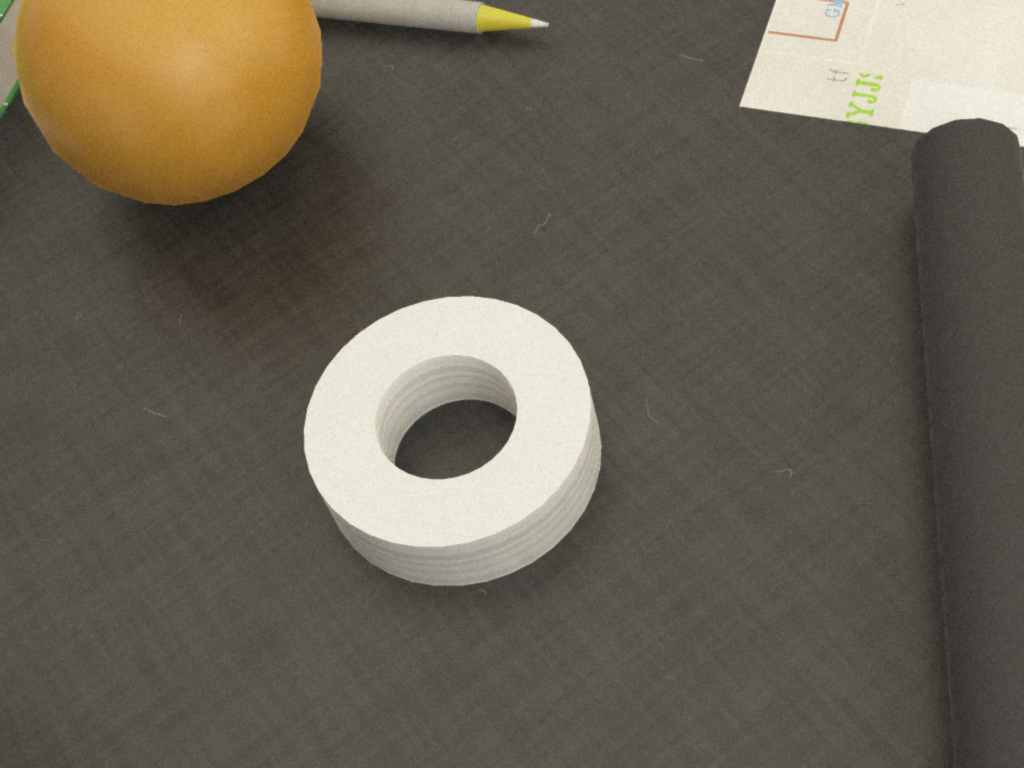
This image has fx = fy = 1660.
Query: What's the depth to the spot at (281, 396)?
1: 75.9 centimetres 2: 145.0 centimetres 3: 39.8 centimetres 4: 20.8 centimetres
Result: 3
Query: What's the depth to the spot at (31, 534)?
1: 38.9 centimetres 2: 22.5 centimetres 3: 67.3 centimetres
Result: 1
Query: What's the depth to the spot at (545, 492)?
1: 35.0 centimetres 2: 50.2 centimetres
Result: 1
Query: What's the depth to the spot at (914, 28)?
1: 42.6 centimetres 2: 177.1 centimetres 3: 86.9 centimetres 4: 360.8 centimetres
Result: 1
Query: What's the depth to the spot at (344, 487)?
1: 11.2 centimetres 2: 20.0 centimetres 3: 35.9 centimetres
Result: 3
Query: What's the depth to the spot at (765, 513)?
1: 35.9 centimetres 2: 10.4 centimetres 3: 19.3 centimetres
Result: 1
Query: Give an estimate of the distance between the spot at (644, 433) and the spot at (344, 487).
1: 2.1 centimetres 2: 3.8 centimetres 3: 6.9 centimetres
Result: 3
Query: Between the spot at (281, 396) and the spot at (765, 513), how far is it?
1: 11.9 centimetres 2: 4.8 centimetres 3: 7.5 centimetres
Result: 1
